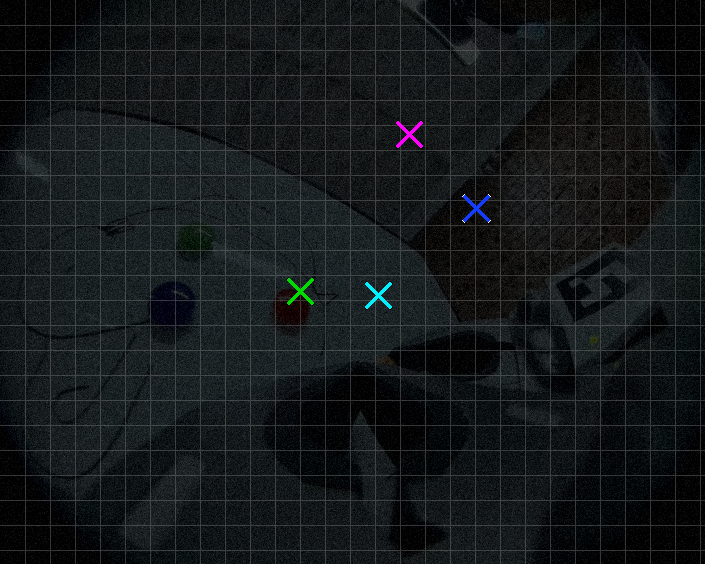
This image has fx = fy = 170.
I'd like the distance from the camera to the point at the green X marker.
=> Estimated at 14.3 centimeters.
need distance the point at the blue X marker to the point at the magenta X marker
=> They're about 83.5 centimeters apart.
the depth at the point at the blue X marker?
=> About 97.5 centimeters.
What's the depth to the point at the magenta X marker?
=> Somewhere near 109.2 centimeters.
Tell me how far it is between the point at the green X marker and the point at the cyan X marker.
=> About 11.3 centimeters.
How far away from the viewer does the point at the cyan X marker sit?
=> I'd say 22.1 centimeters.
